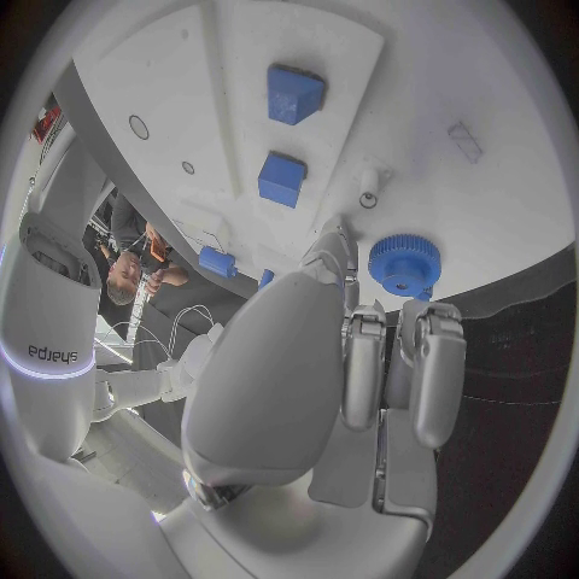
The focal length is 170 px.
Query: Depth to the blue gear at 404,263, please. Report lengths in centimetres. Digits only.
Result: 10.0
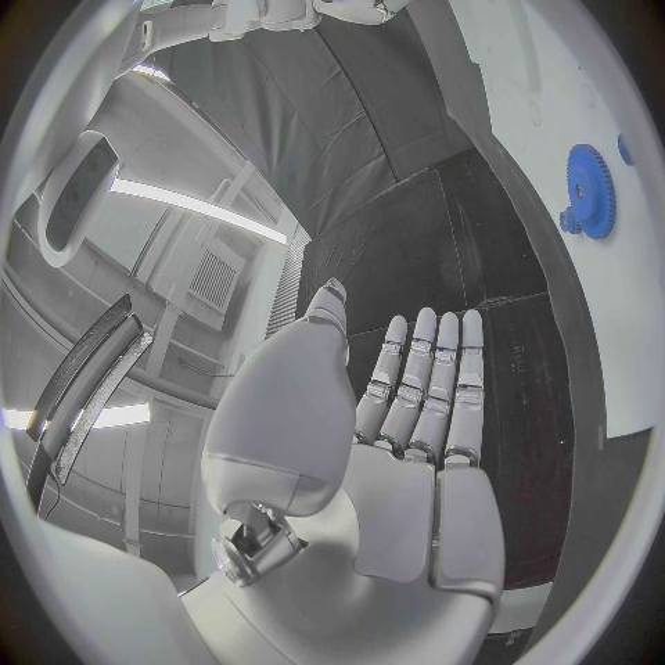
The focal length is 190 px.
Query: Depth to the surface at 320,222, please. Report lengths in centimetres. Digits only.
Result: 131.2
